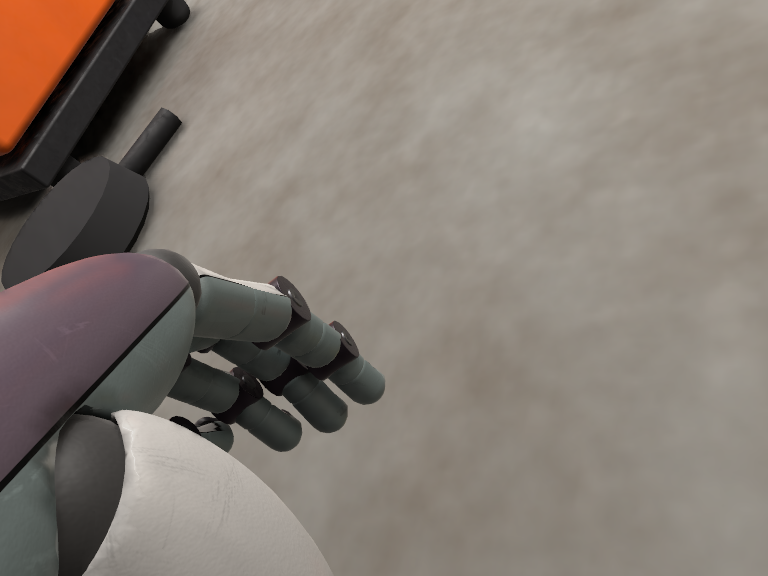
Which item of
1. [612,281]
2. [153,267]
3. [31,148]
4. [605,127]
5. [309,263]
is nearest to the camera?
[153,267]

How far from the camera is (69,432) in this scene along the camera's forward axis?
7.8 cm

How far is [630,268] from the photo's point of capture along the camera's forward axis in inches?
28.69

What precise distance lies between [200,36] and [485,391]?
1.768m

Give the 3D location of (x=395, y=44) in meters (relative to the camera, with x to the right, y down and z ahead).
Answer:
(0.023, -0.495, 1.309)

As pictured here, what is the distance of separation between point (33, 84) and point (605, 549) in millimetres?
1900

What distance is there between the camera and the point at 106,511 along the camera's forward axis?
0.246 ft

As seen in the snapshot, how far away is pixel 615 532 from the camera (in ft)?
1.953

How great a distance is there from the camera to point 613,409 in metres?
0.656

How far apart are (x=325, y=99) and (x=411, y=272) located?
1.942ft

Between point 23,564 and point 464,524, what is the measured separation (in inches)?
26.46

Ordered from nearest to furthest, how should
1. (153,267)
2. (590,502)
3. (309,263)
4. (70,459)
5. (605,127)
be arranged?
1. (70,459)
2. (153,267)
3. (590,502)
4. (605,127)
5. (309,263)

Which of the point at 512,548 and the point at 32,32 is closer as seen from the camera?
the point at 512,548

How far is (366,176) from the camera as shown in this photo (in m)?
1.126

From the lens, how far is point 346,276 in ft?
3.333

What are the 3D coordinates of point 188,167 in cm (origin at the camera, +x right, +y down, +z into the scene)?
(-48.4, -29.8, 159.4)

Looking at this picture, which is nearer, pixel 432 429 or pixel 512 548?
pixel 512 548

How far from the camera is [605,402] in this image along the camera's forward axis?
0.665m

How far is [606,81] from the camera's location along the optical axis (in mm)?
904

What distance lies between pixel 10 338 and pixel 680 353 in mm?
665

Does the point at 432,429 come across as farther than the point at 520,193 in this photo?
No

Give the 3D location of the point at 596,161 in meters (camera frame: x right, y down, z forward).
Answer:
(0.277, -0.165, 0.839)

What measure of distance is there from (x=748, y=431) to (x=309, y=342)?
53.0 centimetres
